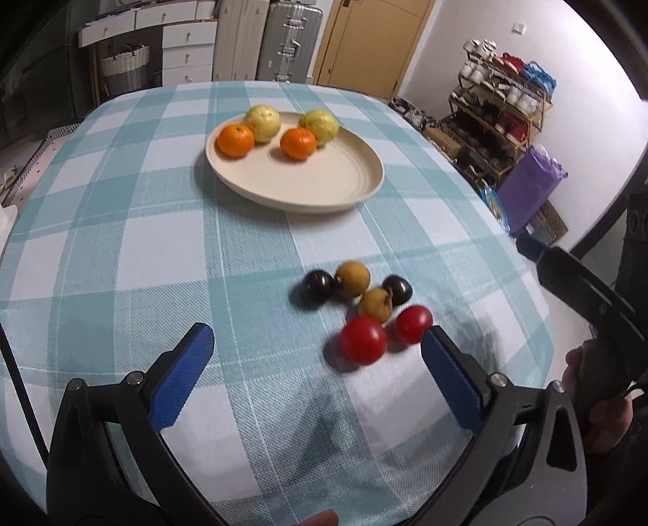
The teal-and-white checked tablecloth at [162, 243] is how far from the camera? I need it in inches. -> The teal-and-white checked tablecloth at [162, 243] sits about 6.9 inches away.
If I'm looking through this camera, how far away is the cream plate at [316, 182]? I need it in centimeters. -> 25.8 centimeters.
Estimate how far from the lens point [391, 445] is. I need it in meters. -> The depth is 0.125 meters.
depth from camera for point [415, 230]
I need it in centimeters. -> Looks like 25.7 centimeters.
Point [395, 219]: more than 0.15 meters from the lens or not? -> Yes.
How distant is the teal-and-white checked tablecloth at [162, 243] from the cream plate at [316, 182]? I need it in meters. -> Approximately 0.164 meters.
